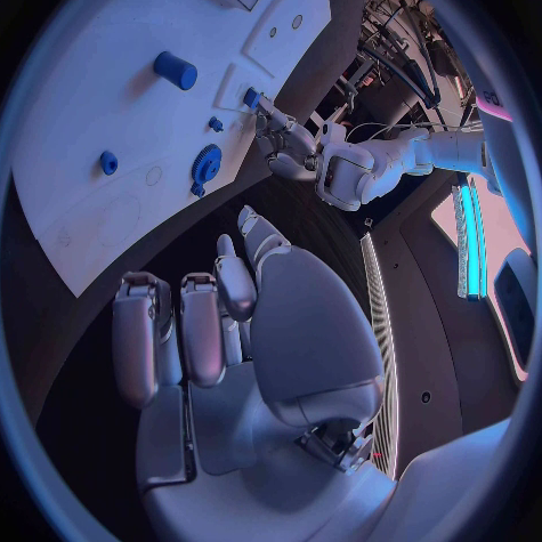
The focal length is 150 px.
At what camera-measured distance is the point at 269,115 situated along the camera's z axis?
0.203 meters

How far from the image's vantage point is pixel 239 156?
0.306m

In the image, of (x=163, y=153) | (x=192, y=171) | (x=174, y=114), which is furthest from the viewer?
(x=192, y=171)

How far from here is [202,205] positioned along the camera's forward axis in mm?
326

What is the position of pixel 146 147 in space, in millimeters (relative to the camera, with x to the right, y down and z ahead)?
(-127, -102, 106)

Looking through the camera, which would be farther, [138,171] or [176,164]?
[176,164]

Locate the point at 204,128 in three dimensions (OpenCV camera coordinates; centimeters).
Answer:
(-8.9, -15.7, 16.3)

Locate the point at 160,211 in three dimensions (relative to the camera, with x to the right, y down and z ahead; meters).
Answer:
(-0.170, -0.074, 0.193)

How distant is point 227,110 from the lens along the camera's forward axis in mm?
171

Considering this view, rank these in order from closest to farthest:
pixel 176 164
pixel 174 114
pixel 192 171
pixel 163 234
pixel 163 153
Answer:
pixel 174 114 → pixel 163 153 → pixel 176 164 → pixel 192 171 → pixel 163 234

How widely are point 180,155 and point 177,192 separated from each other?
0.185 ft

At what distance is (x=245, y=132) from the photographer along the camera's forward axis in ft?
0.843

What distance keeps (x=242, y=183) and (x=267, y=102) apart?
0.945 feet

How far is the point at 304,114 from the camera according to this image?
45.8 cm

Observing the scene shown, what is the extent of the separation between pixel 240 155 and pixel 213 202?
0.123 metres

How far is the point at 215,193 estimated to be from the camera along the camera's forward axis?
341 millimetres

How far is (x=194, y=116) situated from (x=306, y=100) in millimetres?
426

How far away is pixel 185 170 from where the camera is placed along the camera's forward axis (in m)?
0.189

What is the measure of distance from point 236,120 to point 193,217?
19.8 centimetres

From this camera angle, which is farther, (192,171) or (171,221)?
(171,221)

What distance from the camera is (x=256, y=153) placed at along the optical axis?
0.386 metres

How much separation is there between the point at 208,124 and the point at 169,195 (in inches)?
4.01

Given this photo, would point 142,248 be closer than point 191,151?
No
